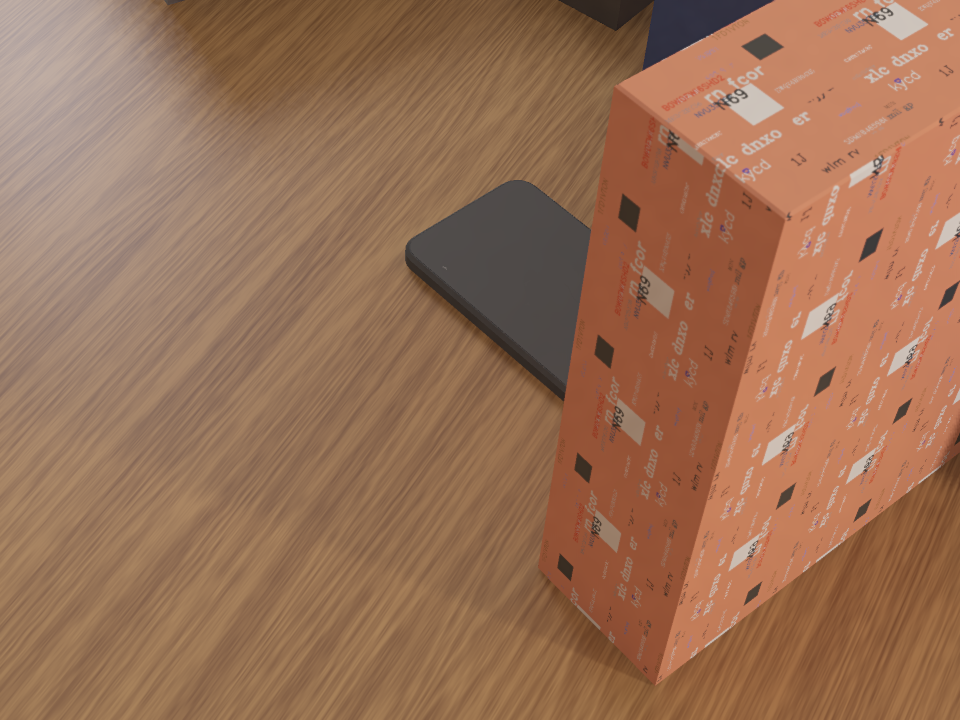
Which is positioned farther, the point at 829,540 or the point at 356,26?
the point at 356,26

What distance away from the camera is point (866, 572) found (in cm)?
60.3

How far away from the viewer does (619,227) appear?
456mm

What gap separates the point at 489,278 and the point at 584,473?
0.16m

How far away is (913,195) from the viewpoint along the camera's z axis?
0.45m

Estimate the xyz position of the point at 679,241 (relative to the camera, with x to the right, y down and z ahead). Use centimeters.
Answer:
(5.1, -3.1, 43.8)

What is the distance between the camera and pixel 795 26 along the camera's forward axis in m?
0.45

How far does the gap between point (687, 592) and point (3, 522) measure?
0.792 ft

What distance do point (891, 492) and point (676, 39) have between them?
0.20 metres

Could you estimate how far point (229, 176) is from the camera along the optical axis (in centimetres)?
71.3

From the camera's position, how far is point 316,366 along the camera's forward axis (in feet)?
2.13

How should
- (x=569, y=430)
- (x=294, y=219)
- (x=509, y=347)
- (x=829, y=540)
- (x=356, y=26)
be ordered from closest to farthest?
(x=569, y=430) < (x=829, y=540) < (x=509, y=347) < (x=294, y=219) < (x=356, y=26)

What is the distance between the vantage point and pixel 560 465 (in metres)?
0.55

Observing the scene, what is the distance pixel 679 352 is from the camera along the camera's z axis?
462mm

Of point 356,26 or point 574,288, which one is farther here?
point 356,26

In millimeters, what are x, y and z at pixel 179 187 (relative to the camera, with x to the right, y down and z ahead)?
(-125, -72, 707)

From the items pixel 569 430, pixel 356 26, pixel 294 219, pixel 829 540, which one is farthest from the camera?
pixel 356 26

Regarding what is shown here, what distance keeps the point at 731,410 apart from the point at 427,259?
0.24m

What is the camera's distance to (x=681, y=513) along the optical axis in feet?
1.64

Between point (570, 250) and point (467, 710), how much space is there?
20.9 centimetres

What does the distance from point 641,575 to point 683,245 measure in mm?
141

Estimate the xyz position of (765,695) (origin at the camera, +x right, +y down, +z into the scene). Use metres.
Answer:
(0.096, 0.112, 0.568)
